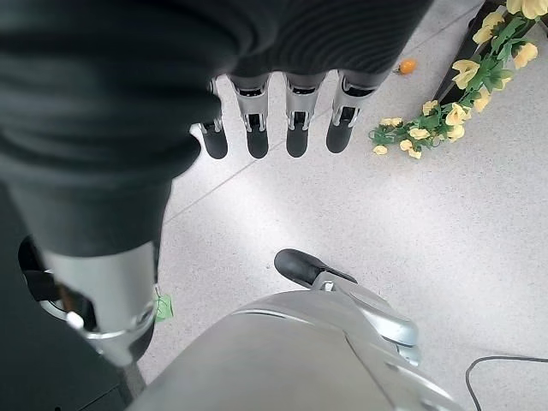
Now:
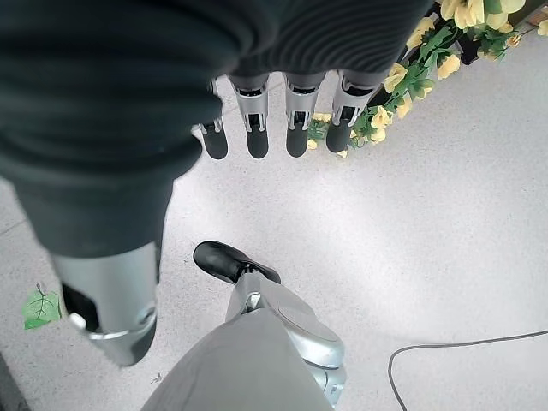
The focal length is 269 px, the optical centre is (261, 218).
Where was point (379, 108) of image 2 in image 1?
[453, 105]
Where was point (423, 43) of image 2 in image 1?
[493, 36]
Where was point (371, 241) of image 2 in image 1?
[458, 245]
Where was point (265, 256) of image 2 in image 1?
[341, 263]
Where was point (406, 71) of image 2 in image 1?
[478, 66]
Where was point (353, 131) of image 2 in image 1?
[426, 131]
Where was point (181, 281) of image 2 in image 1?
[263, 286]
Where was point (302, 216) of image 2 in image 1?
[377, 221]
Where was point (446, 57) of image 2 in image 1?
[521, 47]
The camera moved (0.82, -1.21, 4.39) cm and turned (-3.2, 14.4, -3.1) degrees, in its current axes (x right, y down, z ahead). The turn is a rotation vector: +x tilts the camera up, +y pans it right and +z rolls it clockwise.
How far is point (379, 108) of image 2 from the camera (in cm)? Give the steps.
Match in image 1: (453, 105)
Lens distortion: small
Without the rotation = (453, 105) rotated by (3.2, -14.4, 3.1) degrees = (373, 111)
Disparity in x = 373 - 379 = -6 px, too small to triangulate
Estimated depth ≈ 43.0 cm
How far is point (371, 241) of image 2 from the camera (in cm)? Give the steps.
Match in image 1: (458, 245)
Lens distortion: small
Without the rotation = (458, 245) rotated by (3.2, -14.4, 3.1) degrees = (367, 235)
Disparity in y = 235 - 241 = -6 px, too small to triangulate
Estimated depth ≈ 59.5 cm
